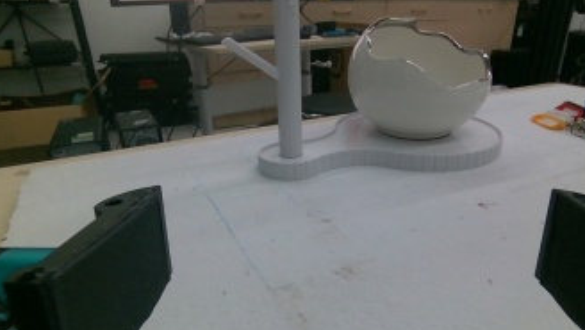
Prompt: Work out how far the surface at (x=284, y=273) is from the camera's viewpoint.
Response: approx. 8.4 in

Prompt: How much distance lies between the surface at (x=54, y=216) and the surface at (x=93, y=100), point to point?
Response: approx. 96.9 in

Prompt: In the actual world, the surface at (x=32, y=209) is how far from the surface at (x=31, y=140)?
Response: approx. 88.5 in

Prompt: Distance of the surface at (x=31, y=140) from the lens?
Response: approx. 85.7 in

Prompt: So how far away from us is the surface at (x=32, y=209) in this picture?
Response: approx. 11.7 in

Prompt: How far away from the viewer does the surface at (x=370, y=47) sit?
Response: approx. 14.0 in

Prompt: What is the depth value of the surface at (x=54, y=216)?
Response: approx. 11.3 in

